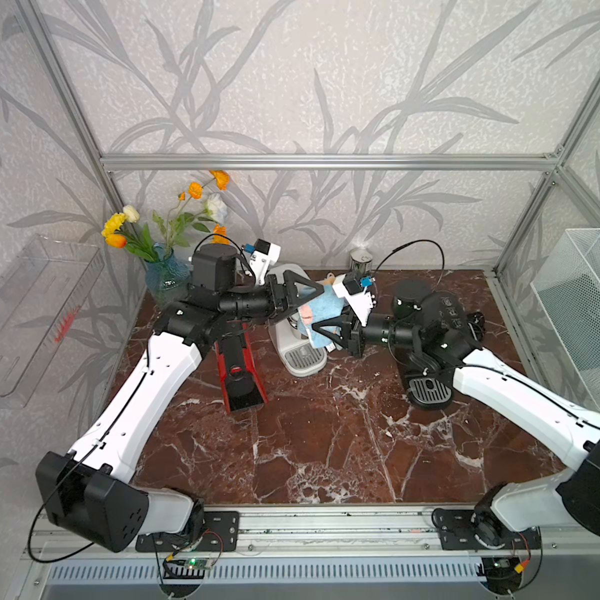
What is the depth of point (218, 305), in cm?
55.9
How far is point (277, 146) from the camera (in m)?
0.956
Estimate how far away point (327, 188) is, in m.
1.051
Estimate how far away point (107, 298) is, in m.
1.043
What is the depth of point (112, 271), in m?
1.066
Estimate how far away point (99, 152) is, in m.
0.942
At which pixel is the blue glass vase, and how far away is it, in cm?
(162, 275), 105.1 cm
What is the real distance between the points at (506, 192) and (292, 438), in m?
0.904
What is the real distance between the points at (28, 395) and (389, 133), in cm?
93.6
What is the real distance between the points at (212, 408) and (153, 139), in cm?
69.8
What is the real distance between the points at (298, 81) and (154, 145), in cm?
40.1
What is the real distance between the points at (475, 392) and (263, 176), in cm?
77.1
